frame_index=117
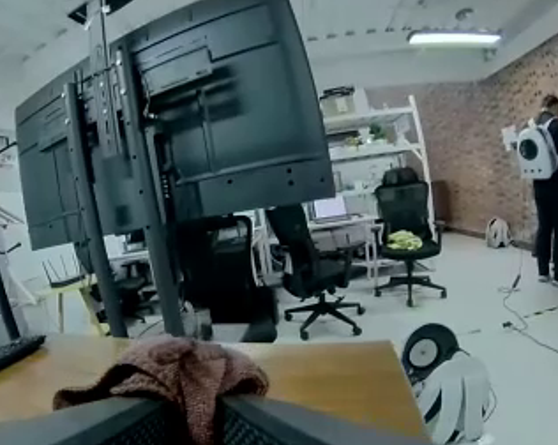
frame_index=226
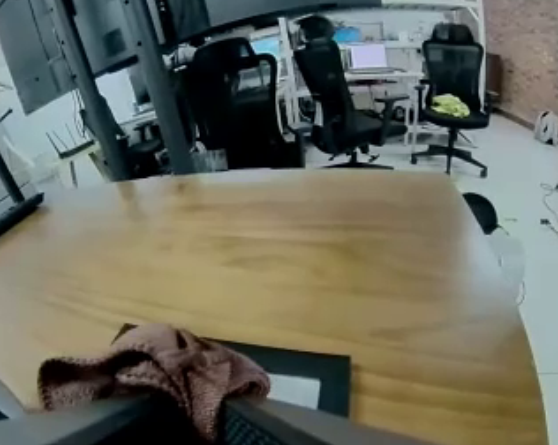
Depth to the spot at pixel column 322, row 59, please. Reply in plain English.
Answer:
Around 152.1 cm.
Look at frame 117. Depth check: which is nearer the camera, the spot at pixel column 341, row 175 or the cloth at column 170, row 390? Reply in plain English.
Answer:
The cloth at column 170, row 390 is closer to the camera.
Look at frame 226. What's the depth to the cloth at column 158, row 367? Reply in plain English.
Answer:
Depth: 8.4 cm.
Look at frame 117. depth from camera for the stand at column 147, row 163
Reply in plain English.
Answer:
Depth: 59.7 cm.
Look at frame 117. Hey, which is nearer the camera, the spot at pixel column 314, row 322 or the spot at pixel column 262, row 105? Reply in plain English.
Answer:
The spot at pixel column 262, row 105 is closer to the camera.
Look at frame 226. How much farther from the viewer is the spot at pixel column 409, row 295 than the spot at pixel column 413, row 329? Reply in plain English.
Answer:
Just about 2.5 cm.
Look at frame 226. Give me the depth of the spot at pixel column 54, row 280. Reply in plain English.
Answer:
Depth: 22.6 cm.
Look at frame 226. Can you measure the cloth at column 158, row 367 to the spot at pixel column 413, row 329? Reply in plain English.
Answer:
Somewhere around 15.7 cm.
